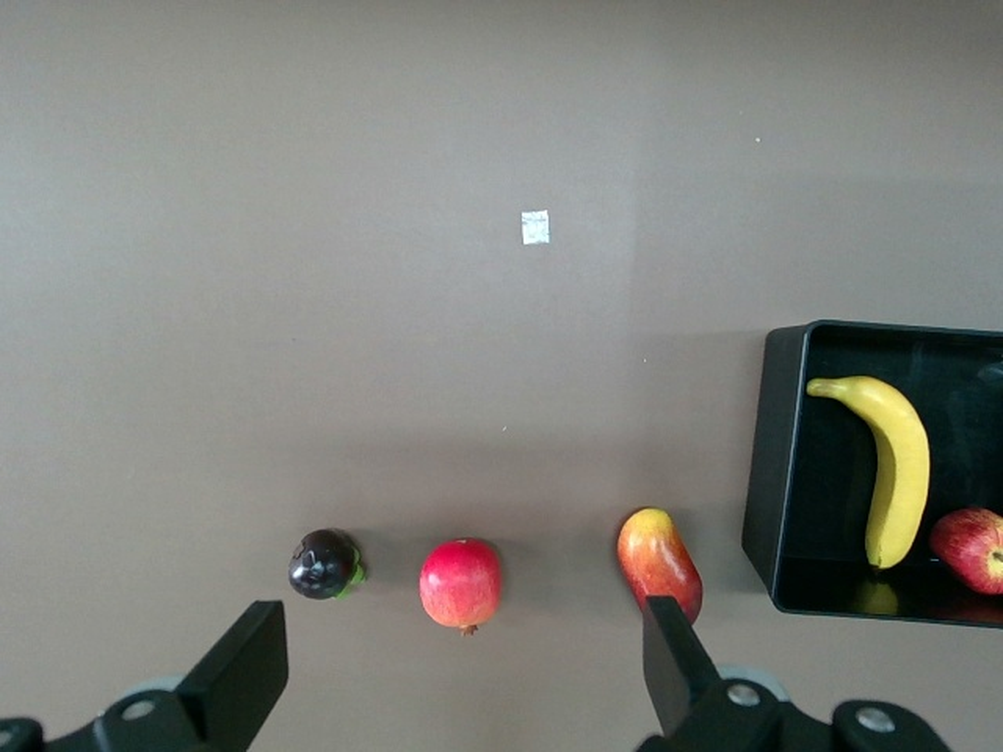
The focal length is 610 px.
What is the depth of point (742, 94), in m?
0.54
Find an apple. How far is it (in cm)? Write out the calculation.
Location: (966, 536)
Edge pixels: (966, 508), (966, 585)
Size in the image = 585 - 508 = 77 px
True size ≈ 6.7 cm
Distance = focal length * true size / size in the image = 610 * 6.7 / 77 = 53.1 cm
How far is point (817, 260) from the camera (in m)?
0.56
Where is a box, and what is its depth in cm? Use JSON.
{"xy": [812, 450], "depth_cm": 57.7}
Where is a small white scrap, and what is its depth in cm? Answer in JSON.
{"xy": [535, 220], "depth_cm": 55.6}
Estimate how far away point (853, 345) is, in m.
0.56
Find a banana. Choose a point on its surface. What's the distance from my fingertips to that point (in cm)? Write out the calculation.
Where the fingertips would meet: at (468, 612), depth ≈ 16.4 cm
Banana: at (875, 400), depth ≈ 53.3 cm
Forward = object depth - fingertip depth = 53.3 - 16.4 = 36.9 cm
Right of the fingertips ≈ 33.6 cm
Down from the fingertips ≈ -4.7 cm
Straight-line distance = sqrt(forward^2 + right^2 + down^2) = sqrt(36.9^2 + 33.6^2 + (-4.7)^2) = 50.1 cm
